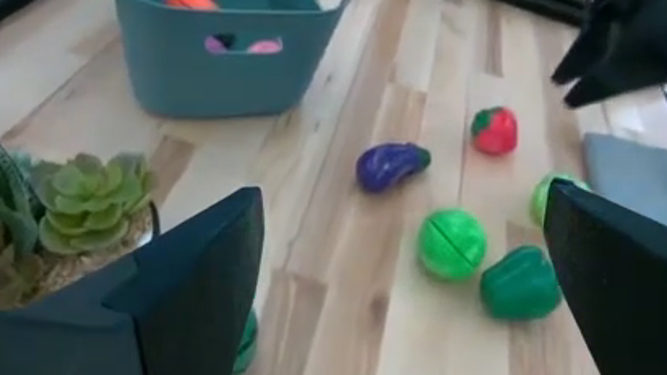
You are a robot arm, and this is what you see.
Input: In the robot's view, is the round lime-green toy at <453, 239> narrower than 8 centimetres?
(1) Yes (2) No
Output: (1) Yes
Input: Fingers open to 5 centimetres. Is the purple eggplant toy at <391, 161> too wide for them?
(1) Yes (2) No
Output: (2) No
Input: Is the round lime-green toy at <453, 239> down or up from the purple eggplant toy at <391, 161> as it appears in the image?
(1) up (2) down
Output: (2) down
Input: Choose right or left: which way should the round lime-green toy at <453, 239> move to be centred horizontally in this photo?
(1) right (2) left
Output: (2) left
